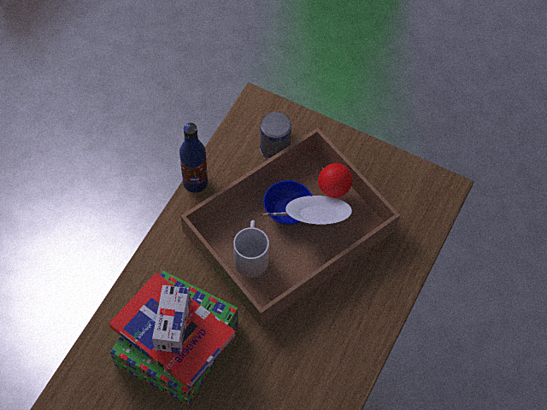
Distance (the point at (232, 47), the plate near (318, 209)) = 1.50 m
the bowl near (282, 198) distance to camera = 2.33 m
straight-line distance the bowl near (282, 198) to the point at (166, 180) = 1.07 m
est. distance the point at (69, 5) to the bottle near (193, 161) = 1.71 m
the point at (434, 125) compared to the plate near (318, 209), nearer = the plate near (318, 209)
depth at the point at (189, 394) = 2.04 m
the bottle near (193, 161) camera range = 2.22 m
